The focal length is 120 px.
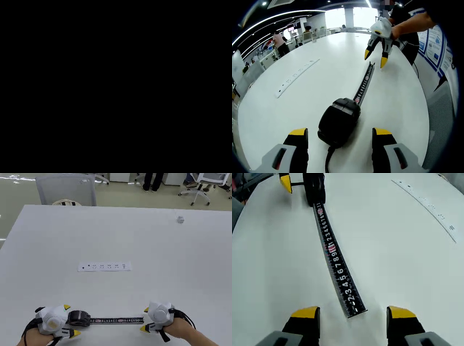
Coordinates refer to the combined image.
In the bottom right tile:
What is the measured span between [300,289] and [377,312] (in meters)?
0.11

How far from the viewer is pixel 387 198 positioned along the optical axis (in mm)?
260

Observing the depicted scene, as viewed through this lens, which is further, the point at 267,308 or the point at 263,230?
the point at 263,230

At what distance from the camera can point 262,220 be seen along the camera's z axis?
23.8 centimetres

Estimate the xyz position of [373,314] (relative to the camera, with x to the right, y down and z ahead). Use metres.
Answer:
(0.034, 0.075, 0.143)

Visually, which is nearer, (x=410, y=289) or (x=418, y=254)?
(x=410, y=289)

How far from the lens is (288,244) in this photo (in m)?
0.20

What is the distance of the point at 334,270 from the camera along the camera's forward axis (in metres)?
0.16

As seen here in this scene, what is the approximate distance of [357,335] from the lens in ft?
0.43

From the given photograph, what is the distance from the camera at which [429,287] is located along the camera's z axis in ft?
0.51

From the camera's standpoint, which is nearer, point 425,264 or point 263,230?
point 425,264

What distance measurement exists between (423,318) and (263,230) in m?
0.36

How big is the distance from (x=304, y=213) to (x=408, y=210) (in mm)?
250

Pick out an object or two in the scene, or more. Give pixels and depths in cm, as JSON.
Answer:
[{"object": "case", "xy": [314, 183], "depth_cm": 19.9}]

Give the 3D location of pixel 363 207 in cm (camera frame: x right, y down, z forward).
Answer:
(3.3, -11.7, 24.0)

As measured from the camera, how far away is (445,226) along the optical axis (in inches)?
8.66

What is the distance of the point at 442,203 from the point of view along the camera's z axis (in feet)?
0.90

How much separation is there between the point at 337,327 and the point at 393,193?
0.34m
